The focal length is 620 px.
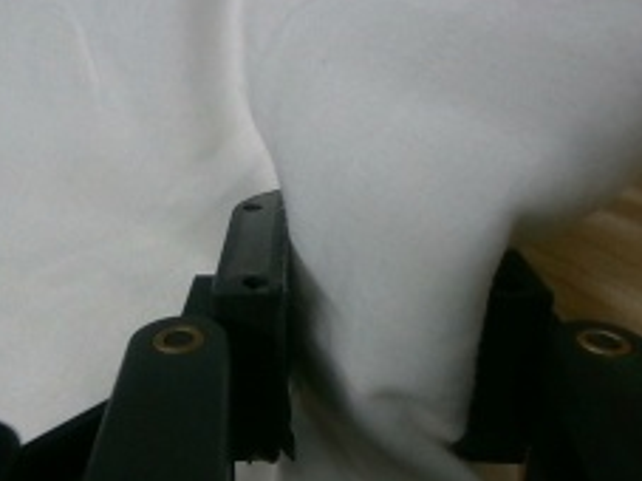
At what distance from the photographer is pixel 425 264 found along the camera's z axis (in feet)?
0.246

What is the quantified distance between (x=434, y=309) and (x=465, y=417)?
0.058 feet

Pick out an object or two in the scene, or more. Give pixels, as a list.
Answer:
- cloth (261, 120)

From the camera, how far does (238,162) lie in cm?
11.6

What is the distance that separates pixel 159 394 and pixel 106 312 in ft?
0.235

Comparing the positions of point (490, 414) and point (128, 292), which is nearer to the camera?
point (490, 414)

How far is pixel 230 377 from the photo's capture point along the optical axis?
66 millimetres

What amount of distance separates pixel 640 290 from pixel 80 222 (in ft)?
0.388

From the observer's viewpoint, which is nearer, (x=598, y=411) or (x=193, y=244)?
(x=598, y=411)

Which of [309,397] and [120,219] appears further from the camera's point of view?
[120,219]

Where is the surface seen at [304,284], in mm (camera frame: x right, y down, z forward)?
(-3, 6, 88)

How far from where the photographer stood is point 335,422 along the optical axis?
0.281 ft

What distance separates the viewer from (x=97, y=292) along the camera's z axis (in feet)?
0.429

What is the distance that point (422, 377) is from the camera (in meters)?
0.079

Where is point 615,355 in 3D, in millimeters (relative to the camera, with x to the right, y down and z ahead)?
(33, 13, 72)

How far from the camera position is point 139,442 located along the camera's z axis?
56mm

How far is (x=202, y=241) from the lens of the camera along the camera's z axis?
4.81 inches

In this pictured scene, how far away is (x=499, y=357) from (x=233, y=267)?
1.42 inches
